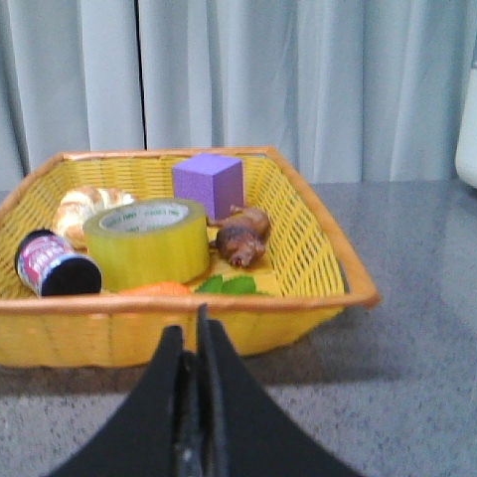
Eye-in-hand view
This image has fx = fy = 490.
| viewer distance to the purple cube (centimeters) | 52.8 |
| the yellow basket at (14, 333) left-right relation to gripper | left |
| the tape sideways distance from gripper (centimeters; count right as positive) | -3.2 |
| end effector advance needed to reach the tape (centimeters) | 26.5 |
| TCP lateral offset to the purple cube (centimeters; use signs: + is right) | 2.0 |
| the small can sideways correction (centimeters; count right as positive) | -10.6 |
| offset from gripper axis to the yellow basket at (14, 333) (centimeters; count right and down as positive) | -10.3, 8.7 |
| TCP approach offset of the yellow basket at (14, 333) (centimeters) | 14.7 |
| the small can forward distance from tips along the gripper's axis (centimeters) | 23.0 |
